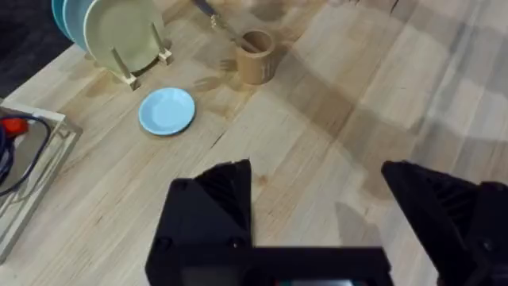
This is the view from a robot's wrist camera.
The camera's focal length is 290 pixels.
Estimate how far from the lens the blue plate at column 168, row 107 is. Measure in mm.
422
Hey, how wide's the blue plate at column 168, row 107, in mm?
79
What depth does the camera see the tan cup at column 256, row 63 at, in mm?
409
